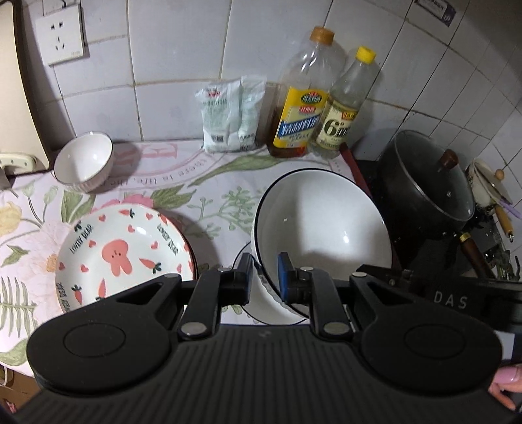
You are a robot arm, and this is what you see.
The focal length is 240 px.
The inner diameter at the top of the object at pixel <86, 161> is 10.9cm.
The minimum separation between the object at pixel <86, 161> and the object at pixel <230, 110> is 15.6cm.
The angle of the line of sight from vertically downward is 33°.
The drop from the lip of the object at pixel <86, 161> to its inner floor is 5.0cm.
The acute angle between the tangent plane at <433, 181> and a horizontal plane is 87°.
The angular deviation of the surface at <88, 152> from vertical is 37°.
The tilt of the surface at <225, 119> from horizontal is 65°.
